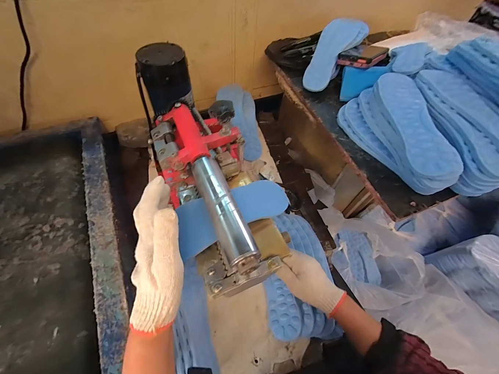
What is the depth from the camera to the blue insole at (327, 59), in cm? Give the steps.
Edge pixels: (357, 19), (303, 87)
Real size parallel to the image plane ≈ 21.8 cm
Size in pixels = √((357 − 303)² + (87 − 19)²) = 87 px
Focal length ≈ 220 px
Depth = focal length × real size ÷ size in pixels = 220 × 21.8 ÷ 87 = 55.1 cm
